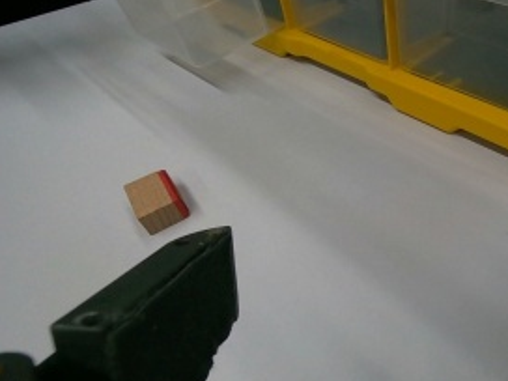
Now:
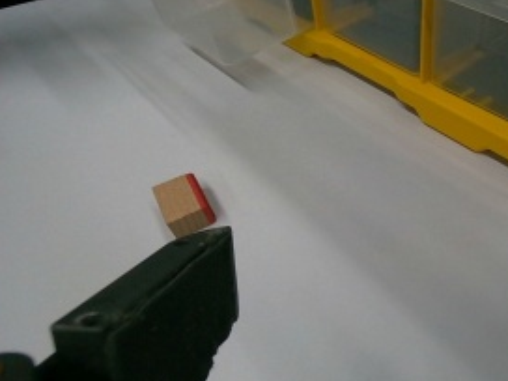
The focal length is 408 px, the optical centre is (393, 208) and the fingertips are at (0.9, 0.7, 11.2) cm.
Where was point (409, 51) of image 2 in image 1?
[379, 41]
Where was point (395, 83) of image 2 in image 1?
[365, 72]
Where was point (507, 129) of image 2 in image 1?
[476, 107]
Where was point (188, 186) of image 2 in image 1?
[159, 182]
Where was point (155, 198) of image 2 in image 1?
[127, 196]
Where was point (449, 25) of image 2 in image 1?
[413, 10]
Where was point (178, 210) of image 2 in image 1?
[149, 205]
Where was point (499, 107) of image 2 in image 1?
[469, 87]
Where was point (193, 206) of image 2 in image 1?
[164, 201]
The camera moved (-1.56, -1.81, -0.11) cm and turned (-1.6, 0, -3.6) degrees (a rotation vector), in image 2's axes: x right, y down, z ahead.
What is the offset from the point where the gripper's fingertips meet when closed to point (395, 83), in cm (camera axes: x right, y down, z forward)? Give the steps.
Match in image 1: (365, 72)
Lens distortion: small
Without the rotation = (365, 72) rotated by (1.6, 0, 3.6) degrees = (374, 58)
Parallax in y = 58 − 83 = -25 px
Pixels from centre = 58 − 208 = -150 px
Depth = (focal length × move down − pixels from centre × move ahead) / parallax = (408 × (-1.81) − (-150) × (-0.11)) / (-25) = (-738.48 − 16.5) / (-25) = -754.98 / (-25) = 30.2 cm
Right of the camera ≈ 0.1 cm
Down from the camera ≈ -9.4 cm
From the fingertips = (right, down, depth) − fingertips = (0.1, -9.4, 30.2) − (0.9, 0.7, 11.2) = (-0.8, -10.1, 19.0) cm
Is that point where the fingertips would close? no
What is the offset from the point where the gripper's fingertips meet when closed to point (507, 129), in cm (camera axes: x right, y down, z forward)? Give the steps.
Match in image 1: (476, 107)
Lens distortion: small
Without the rotation = (476, 107) rotated by (1.6, 0, 3.6) degrees = (483, 100)
Parallax in y = 100 − 129 = -29 px
Pixels from centre = 100 − 208 = -108 px
Depth = (focal length × move down − pixels from centre × move ahead) / parallax = (408 × (-1.81) − (-108) × (-0.11)) / (-29) = (-738.48 − 11.88) / (-29) = -750.36 / (-29) = 25.9 cm
Right of the camera = (x − centre x) × depth / focal length = (507 − 393) × 25.9 / 408 = 7.2 cm
Down from the camera = (y − centre y) × depth / focal length = (129 − 208) × 25.9 / 408 = -5.0 cm
From the fingertips = (right, down, depth) − fingertips = (7.2, -5.0, 25.9) − (0.9, 0.7, 11.2) = (6.3, -5.7, 14.7) cm
Is that point where the fingertips would close? no
